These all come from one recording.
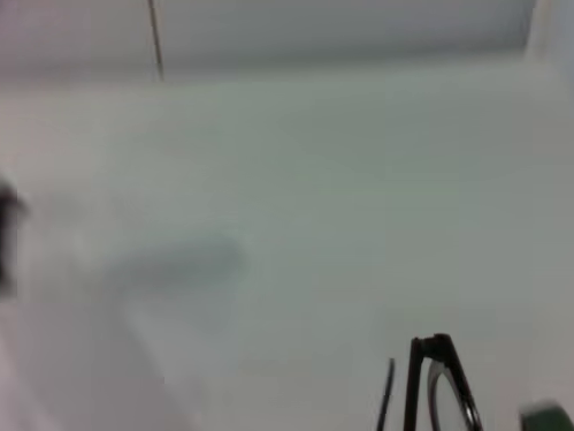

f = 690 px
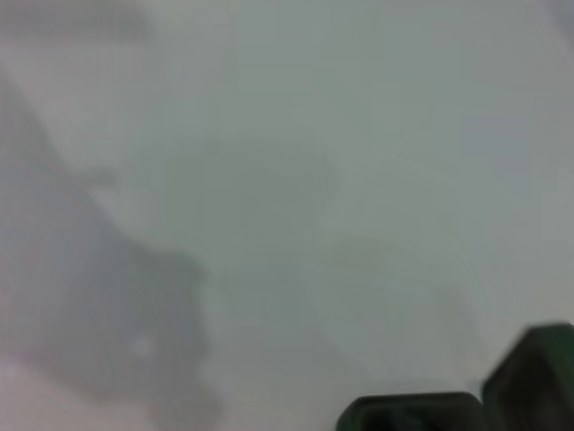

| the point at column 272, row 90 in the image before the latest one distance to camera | 26.5 in |
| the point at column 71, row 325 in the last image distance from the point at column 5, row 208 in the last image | 1.9 in |
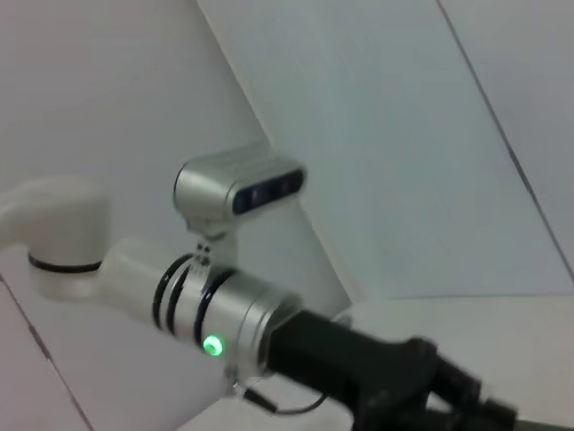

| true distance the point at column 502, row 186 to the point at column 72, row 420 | 22.4 in |
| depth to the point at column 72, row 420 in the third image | 33.6 in |
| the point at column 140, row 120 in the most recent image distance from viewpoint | 36.5 in |
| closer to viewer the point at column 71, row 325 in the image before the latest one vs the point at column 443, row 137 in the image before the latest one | The point at column 71, row 325 in the image before the latest one |
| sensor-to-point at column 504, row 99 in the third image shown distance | 26.6 in |
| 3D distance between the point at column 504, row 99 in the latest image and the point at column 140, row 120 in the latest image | 18.7 in |
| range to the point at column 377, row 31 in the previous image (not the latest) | 14.2 in |
